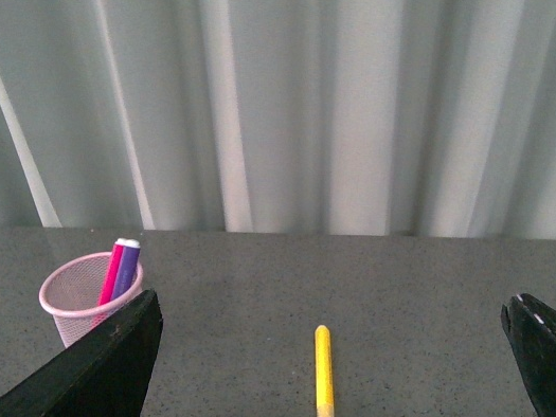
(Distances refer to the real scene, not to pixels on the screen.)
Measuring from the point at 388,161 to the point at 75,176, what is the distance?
1.563 ft

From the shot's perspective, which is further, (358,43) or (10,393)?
(358,43)

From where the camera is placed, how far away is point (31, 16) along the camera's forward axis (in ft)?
1.79

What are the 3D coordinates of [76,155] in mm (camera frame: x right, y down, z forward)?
(-307, -82, 652)

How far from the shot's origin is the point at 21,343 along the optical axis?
0.47 meters

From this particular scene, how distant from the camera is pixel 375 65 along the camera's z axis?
0.52m

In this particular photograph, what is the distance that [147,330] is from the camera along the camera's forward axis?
93mm

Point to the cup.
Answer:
[86,302]

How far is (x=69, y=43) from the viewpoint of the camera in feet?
1.90

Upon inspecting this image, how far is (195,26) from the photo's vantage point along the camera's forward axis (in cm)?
55.0

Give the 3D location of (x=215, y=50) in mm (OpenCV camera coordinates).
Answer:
(-79, -200, 536)

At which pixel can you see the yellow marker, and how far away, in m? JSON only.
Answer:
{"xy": [323, 385], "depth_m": 0.389}

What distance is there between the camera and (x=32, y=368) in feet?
1.44

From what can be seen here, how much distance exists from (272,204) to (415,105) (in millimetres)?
250

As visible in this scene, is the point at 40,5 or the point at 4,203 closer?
the point at 40,5

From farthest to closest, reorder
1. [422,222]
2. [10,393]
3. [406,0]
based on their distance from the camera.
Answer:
[422,222] → [406,0] → [10,393]

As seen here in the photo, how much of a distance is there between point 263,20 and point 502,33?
0.939 feet

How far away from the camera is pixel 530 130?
574 mm

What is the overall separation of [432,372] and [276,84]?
39.0 centimetres
